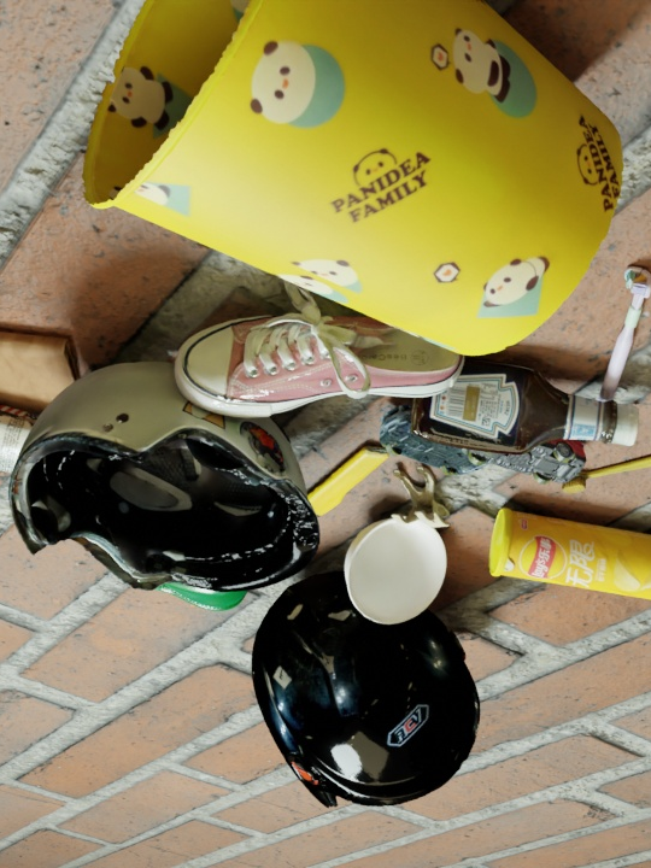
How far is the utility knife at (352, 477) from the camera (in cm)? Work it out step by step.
Edges: (312, 508), (383, 448)
Actual span parallel to the image plane ≈ 9.6 cm
Span in the image = √((383 - 312)² + (508 - 448)²) = 93 px
Focal length ≈ 1110 px
Distance from the camera = focal length · actual span / span in the image = 1110 · 9.6 / 93 = 114.6 cm
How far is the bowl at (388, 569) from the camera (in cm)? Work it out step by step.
Edges: (395, 515), (394, 625)
Actual span parallel to the image plane ≈ 11.8 cm
Span in the image = √((395 - 394)² + (625 - 515)²) = 110 px
Distance from the camera = focal length · actual span / span in the image = 1110 · 11.8 / 110 = 119.1 cm
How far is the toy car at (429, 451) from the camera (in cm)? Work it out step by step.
Edges: (388, 406), (476, 470)
Actual span parallel to the image plane ≈ 10.3 cm
Span in the image = √((476 - 388)² + (470 - 406)²) = 109 px
Distance from the camera = focal length · actual span / span in the image = 1110 · 10.3 / 109 = 104.9 cm
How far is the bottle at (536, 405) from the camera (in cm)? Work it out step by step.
Edges: (411, 403), (635, 440)
Actual span parallel to the image plane ≈ 19.9 cm
Span in the image = √((635 - 411)² + (440 - 403)²) = 227 px
Distance from the camera = focal length · actual span / span in the image = 1110 · 19.9 / 227 = 97.3 cm
